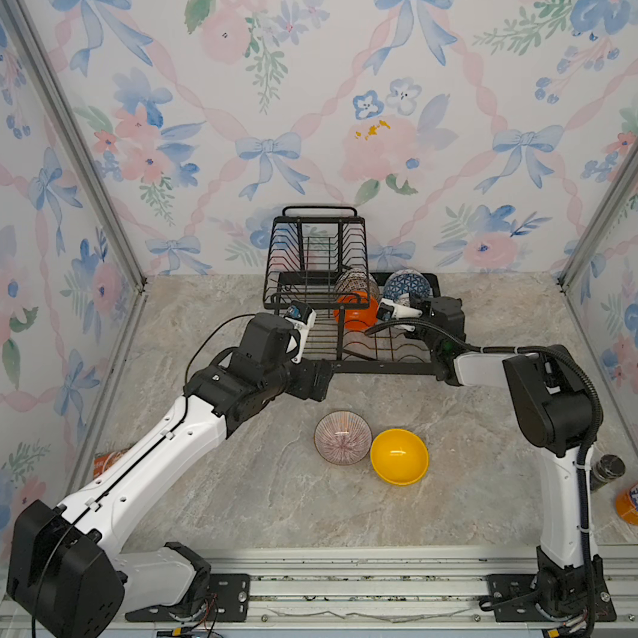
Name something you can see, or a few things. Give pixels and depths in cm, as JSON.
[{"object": "orange plastic bowl", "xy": [354, 298], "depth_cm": 83.7}, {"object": "yellow plastic bowl", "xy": [400, 456], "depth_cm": 88.0}]
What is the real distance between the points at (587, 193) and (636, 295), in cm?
26.5
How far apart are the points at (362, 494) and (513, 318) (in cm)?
61.0
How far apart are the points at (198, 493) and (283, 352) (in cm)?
42.4
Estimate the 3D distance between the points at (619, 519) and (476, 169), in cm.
77.1
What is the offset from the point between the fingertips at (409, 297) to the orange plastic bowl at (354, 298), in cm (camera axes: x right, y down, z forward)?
-14.4, 1.7, -22.3
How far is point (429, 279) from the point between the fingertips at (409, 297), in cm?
9.3
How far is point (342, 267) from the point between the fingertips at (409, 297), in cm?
19.0
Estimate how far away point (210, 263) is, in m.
1.23
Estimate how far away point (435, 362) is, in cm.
85.5
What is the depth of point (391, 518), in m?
0.84
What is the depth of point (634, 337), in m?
1.01
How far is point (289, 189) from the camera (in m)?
1.06
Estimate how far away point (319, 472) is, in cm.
89.4
